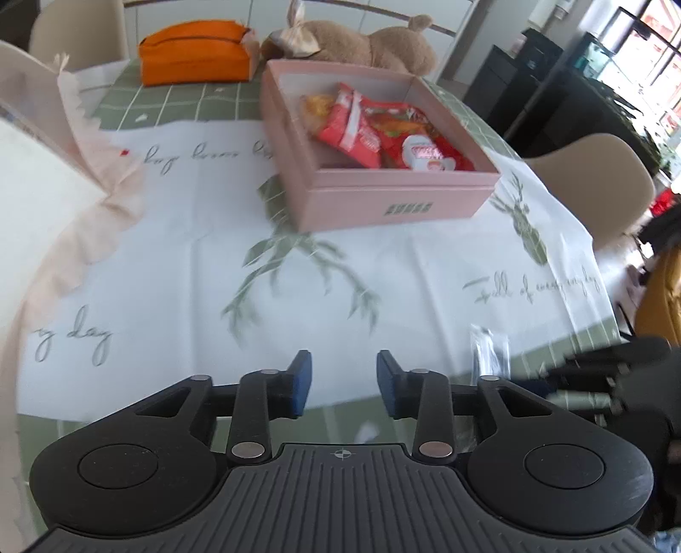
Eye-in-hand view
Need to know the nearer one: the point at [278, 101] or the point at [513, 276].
point at [278, 101]
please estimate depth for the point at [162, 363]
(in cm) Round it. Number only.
18
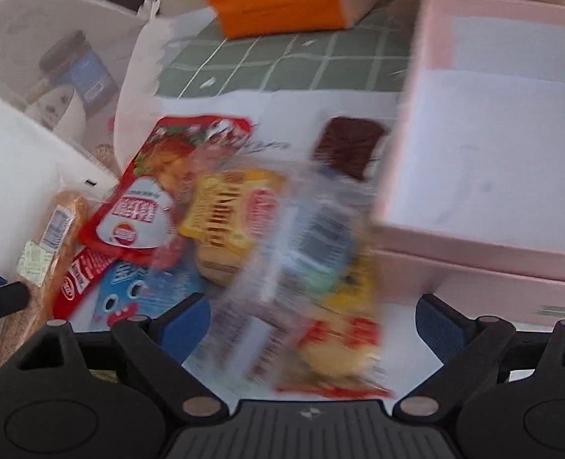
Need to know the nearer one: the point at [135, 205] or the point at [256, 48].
point at [135, 205]
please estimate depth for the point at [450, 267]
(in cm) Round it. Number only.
12
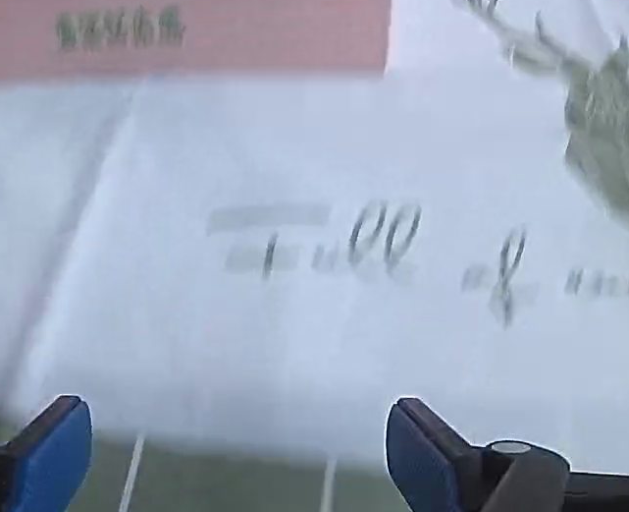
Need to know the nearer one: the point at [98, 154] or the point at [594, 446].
point at [594, 446]
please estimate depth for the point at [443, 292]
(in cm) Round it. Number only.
21
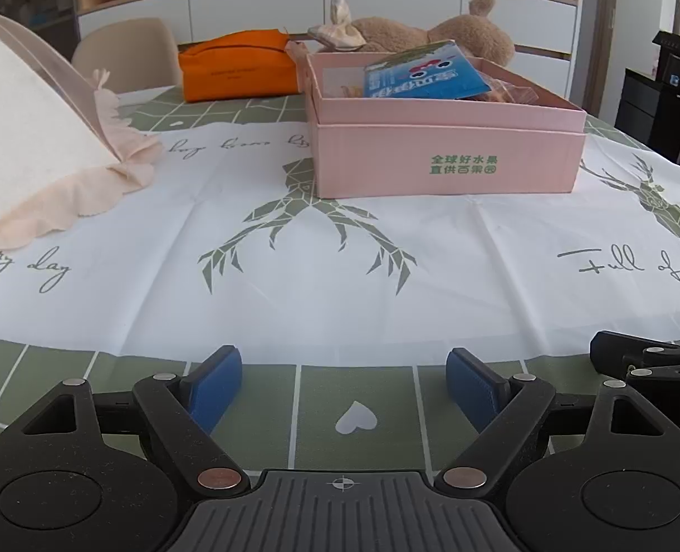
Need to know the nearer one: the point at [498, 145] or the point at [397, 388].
point at [397, 388]
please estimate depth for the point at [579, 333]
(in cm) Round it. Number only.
17
